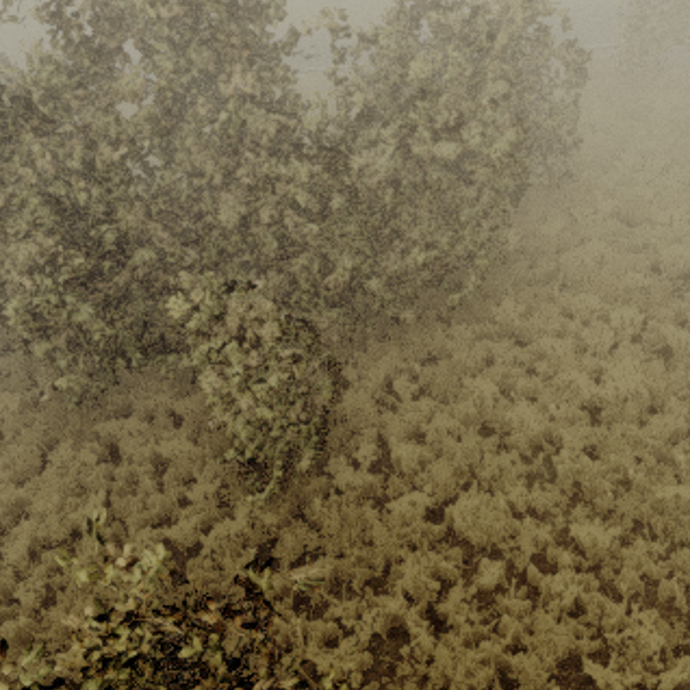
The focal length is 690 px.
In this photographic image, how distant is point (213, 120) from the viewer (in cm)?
1003

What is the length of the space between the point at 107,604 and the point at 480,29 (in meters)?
10.0

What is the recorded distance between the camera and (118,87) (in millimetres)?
9650

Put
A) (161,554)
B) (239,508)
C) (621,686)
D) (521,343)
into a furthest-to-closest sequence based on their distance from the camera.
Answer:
(521,343)
(239,508)
(621,686)
(161,554)

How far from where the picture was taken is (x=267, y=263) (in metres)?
11.6

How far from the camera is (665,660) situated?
6.97m

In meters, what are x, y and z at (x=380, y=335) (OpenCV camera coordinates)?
(0.69, -0.21, 12.37)

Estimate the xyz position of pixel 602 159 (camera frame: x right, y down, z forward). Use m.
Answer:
(6.27, -4.53, 16.25)

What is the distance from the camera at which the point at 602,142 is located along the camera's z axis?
17153 millimetres

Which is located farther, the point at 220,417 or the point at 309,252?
the point at 309,252

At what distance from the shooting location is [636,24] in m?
18.9

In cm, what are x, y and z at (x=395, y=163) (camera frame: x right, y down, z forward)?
(89, -303, 1136)

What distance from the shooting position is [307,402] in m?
9.01

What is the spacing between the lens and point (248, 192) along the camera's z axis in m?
10.9

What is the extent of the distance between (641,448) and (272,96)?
302 inches

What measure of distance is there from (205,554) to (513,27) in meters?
9.33

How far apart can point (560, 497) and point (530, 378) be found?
2.48 metres

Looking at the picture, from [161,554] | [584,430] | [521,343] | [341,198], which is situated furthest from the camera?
[521,343]

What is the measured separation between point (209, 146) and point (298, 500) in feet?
18.7

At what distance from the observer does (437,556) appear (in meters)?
8.13

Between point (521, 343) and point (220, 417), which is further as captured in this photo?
point (521, 343)

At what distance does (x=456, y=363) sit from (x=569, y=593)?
4417 mm

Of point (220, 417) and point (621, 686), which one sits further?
point (220, 417)
